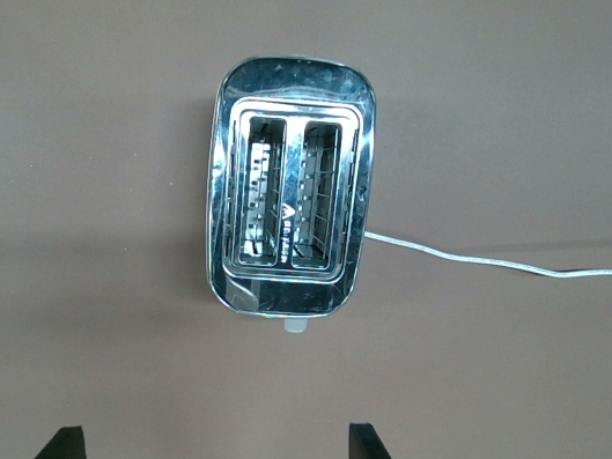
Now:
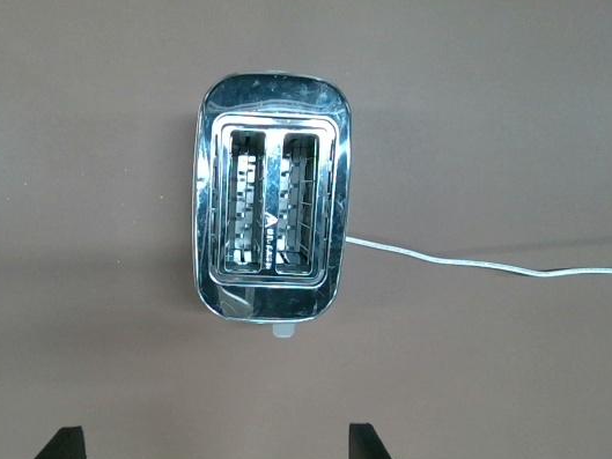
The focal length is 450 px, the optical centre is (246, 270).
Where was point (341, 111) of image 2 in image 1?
[366, 100]
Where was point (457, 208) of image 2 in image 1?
[475, 205]
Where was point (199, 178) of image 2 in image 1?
[215, 166]
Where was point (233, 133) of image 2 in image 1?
[251, 119]
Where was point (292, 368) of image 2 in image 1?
[299, 362]
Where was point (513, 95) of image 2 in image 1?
[538, 89]
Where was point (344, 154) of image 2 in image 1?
[367, 145]
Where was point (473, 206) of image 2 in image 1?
[492, 203]
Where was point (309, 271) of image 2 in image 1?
[326, 265]
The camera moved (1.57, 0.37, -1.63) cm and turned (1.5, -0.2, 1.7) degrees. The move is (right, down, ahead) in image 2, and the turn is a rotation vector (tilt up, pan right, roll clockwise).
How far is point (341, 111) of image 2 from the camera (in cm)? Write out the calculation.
Same point in image 1: (366, 100)
Lens distortion: small
Corrected for the turn = (366, 100) rotated by (-1.5, 0.2, -1.7) degrees = (362, 110)
Shift in x = 362 - 341 = 21 px
Pixels from centre = 362 - 246 = 116 px
Depth = (focal length * move right - pixels from centre * move ahead) / shift = (450 * 1.57 - 116 * (-1.63)) / 21 = (706.5 - (-189.08)) / 21 = 895.58 / 21 = 42.6 cm
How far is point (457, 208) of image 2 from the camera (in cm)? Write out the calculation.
Same point in image 1: (475, 205)
Lens distortion: small
Corrected for the turn = (475, 205) rotated by (-1.5, 0.2, -1.7) degrees = (474, 210)
Shift in x = 474 - 457 = 17 px
Pixels from centre = 474 - 246 = 228 px
Depth = (focal length * move right - pixels from centre * move ahead) / shift = (450 * 1.57 - 228 * (-1.63)) / 17 = (706.5 - (-371.64)) / 17 = 1078.14 / 17 = 63.4 cm
